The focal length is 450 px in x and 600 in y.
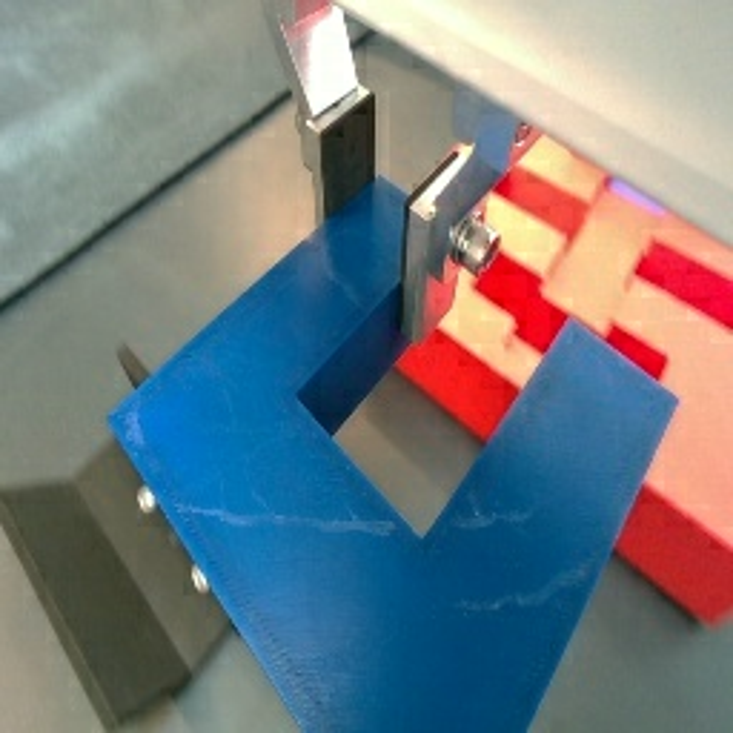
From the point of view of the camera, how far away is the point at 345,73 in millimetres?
133

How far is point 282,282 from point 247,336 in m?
0.018

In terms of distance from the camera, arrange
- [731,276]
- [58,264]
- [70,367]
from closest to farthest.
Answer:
[731,276] → [70,367] → [58,264]

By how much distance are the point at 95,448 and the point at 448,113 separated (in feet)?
1.254

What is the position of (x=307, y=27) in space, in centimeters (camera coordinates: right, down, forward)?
(-1.4, -7.1, 12.4)

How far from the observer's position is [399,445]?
276 millimetres

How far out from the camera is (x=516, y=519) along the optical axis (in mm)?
97

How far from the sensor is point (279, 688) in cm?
8.4

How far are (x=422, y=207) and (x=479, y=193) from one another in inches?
0.76

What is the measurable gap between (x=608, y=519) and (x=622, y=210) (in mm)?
267

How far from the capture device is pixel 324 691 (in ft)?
0.272

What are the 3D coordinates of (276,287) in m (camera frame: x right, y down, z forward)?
(-0.024, -0.017, 0.131)

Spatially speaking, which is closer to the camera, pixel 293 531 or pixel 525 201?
pixel 293 531

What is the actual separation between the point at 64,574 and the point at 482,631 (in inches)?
8.35

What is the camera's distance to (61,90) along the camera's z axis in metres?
0.360

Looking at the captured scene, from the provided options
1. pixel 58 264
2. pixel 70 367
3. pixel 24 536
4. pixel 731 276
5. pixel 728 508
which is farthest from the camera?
pixel 58 264

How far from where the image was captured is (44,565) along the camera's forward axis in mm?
211

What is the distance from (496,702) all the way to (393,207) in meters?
0.109

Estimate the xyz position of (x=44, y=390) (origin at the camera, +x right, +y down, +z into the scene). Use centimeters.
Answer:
(-21.4, 1.3, 30.1)

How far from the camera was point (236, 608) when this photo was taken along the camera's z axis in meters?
0.090

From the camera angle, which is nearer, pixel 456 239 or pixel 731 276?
pixel 456 239

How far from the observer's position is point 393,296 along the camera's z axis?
0.130 meters

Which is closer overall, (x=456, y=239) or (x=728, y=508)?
(x=456, y=239)
